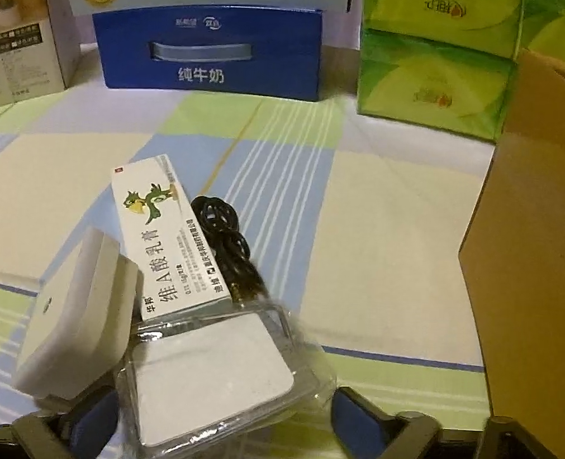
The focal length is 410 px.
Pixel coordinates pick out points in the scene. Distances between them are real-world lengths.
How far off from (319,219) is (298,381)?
0.471 ft

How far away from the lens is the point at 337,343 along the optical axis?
0.621ft

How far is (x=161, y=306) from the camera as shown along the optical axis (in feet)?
0.537

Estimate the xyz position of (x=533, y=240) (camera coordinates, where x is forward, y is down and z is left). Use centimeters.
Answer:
(14.8, 0.0, -10.2)

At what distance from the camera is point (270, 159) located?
11.93 inches

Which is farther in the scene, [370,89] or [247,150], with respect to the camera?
[370,89]

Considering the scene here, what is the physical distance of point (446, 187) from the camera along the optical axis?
0.952 ft

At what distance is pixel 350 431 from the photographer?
0.112 metres

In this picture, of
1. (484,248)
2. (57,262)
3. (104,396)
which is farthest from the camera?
(57,262)

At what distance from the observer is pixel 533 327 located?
5.50 inches

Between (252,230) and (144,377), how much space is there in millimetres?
133

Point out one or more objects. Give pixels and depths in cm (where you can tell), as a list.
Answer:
- ointment box (159, 247): 19.2 cm
- white night light (76, 320): 12.9 cm
- clear plastic case (220, 385)

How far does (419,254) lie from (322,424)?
120 mm

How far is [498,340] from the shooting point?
0.170m

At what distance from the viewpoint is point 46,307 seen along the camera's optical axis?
0.149m

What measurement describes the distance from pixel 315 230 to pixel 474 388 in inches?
4.95

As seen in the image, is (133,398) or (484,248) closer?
(133,398)

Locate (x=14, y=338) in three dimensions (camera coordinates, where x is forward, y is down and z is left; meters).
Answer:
(0.178, 0.053, 0.137)
